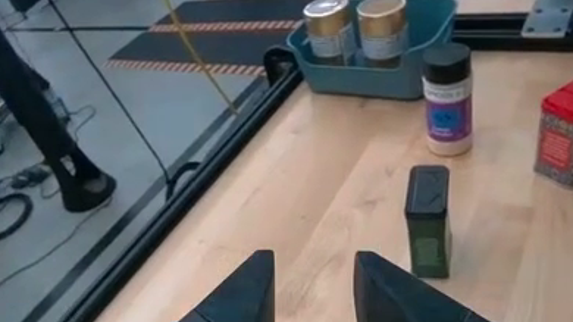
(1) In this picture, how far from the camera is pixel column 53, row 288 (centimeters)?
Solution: 169.7 cm
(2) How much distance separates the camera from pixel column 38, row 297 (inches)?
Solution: 66.2 in
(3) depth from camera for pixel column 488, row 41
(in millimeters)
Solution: 660 mm
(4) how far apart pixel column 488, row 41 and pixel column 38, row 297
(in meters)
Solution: 1.699 m
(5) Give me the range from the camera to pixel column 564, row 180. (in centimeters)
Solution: 44.5 cm
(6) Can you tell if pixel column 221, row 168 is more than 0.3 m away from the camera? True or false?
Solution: true
